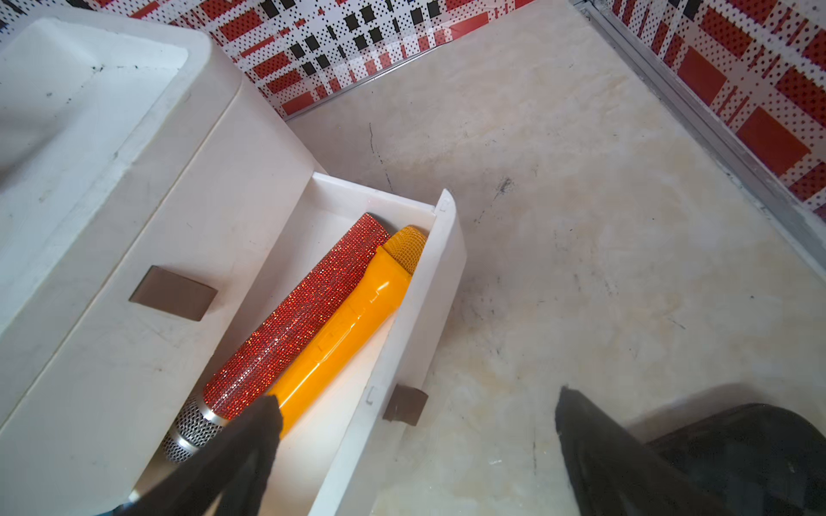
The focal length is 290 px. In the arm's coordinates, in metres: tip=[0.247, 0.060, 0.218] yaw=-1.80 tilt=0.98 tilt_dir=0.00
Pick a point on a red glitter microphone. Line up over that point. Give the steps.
Red glitter microphone: at (265, 355)
Spot straight below the gripper: (488, 418)
Error right in the image ≈ -0.157 m
Error up in the image ≈ 0.038 m
Image right, in the arm's axes = (cos(yaw), sin(yaw)) = (cos(-1.80), sin(-1.80)) = (-0.227, -0.974)
Image up, in the arm's axes = (-sin(yaw), cos(yaw)) = (0.974, -0.227)
Move = error right × image right + error up × image up = -0.157 × (-0.227, -0.974) + 0.038 × (0.974, -0.227) = (0.073, 0.144) m
Goal = tip + move = (0.247, 0.060) + (0.073, 0.144) = (0.320, 0.204) m
Length of the move = √(0.073² + 0.144²) = 0.161 m
Lined up before moving (within 0.02 m)? 0.161 ≥ 0.02, so no
